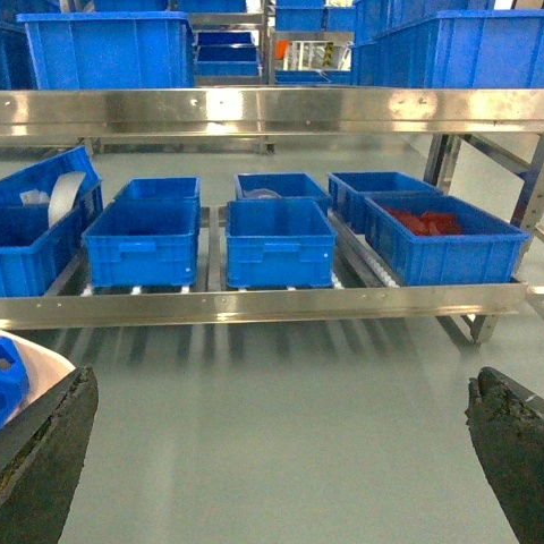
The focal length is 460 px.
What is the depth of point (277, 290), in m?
1.296
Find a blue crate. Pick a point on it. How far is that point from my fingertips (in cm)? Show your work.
Where the fingertips would meet: at (276, 385), depth ≈ 10.1 cm
Blue crate: at (268, 254), depth ≈ 131.6 cm
Ahead = object depth − fingertip depth = 131.6 − 10.1 = 121.5 cm
Right of the fingertips ≈ 8.4 cm
Down from the fingertips ≈ -10.3 cm
Straight-line distance = √(ahead² + right² + down²) = √(121.5² + 8.4² + (-10.3)²) = 122.2 cm
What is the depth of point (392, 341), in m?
1.671
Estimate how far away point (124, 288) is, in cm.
141.0
